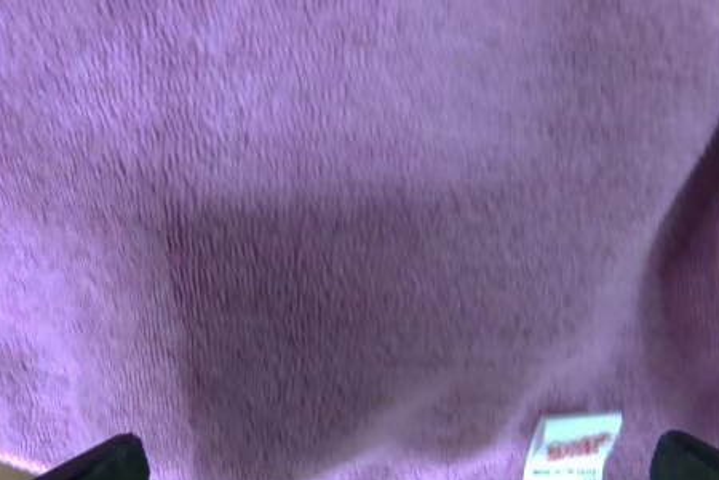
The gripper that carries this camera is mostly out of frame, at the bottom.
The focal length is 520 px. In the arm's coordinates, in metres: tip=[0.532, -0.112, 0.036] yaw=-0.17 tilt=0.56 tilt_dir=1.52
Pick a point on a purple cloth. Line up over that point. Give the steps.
Purple cloth: pixel (305, 237)
Going straight down, the gripper lands at: (402, 441)
Offset right in the image ≈ -0.023 m
Offset up in the image ≈ 0.050 m
Image right, in the arm's axes = (cos(yaw), sin(yaw)) = (cos(-0.17), sin(-0.17)) = (0.986, -0.169)
Image up, in the arm's axes = (-sin(yaw), cos(yaw)) = (0.169, 0.986)
Move = offset right × image right + offset up × image up = -0.023 × (0.986, -0.169) + 0.050 × (0.169, 0.986) = (-0.014, 0.053) m
Target = tip + move = (0.532, -0.112) + (-0.014, 0.053) = (0.518, -0.059) m
Distance to move = √((-0.014)² + 0.053²) = 0.055 m
Lined up to begin with (within 0.02 m)? 0.055 ≥ 0.02, so no
